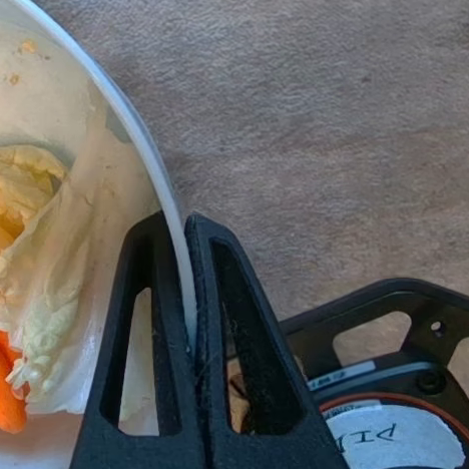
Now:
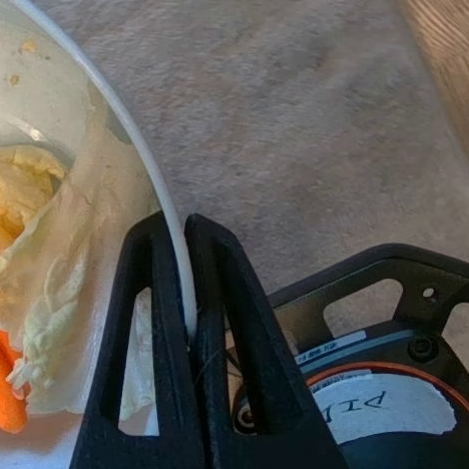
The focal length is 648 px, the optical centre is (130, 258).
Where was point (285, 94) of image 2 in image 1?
[444, 270]
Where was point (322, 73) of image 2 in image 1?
out of view
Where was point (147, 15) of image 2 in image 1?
[353, 151]
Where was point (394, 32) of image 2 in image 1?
out of view
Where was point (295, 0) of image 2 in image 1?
out of view
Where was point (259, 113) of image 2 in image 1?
[413, 277]
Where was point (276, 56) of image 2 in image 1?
[451, 234]
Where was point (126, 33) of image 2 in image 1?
[326, 159]
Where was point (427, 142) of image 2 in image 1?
out of view
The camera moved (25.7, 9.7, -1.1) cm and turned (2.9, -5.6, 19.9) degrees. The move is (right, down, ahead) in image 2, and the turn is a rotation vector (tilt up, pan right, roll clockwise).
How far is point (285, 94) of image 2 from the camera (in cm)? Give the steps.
In image 1: (444, 270)
Lens distortion: small
With the camera's turn undone = (444, 270) rotated by (-2.9, 5.6, -19.9) degrees = (514, 179)
Disparity in x = 514 - 285 = 229 px
Pixels from centre = 514 - 130 = 384 px
Depth = (focal length · move right - pixels from centre · move ahead) / disparity = (648 · 25.7 - 384 · (-1.1)) / 229 = (16653.6 - (-422.4)) / 229 = 17076 / 229 = 74.6 cm
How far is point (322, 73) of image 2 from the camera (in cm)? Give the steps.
In image 1: out of view, so can't triangulate
Depth by eye ≈ 72.8 cm
